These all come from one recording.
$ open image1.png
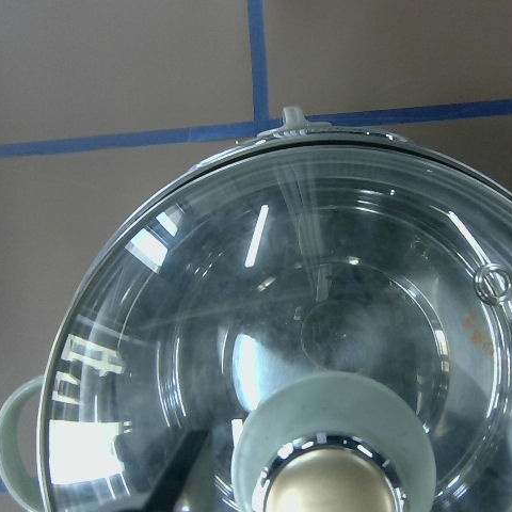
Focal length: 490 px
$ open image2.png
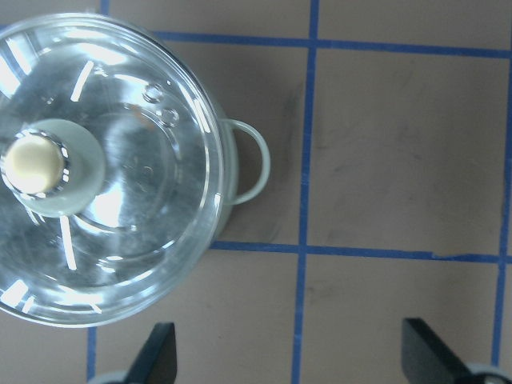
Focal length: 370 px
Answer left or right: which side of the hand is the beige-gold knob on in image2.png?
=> left
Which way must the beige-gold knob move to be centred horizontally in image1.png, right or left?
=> left
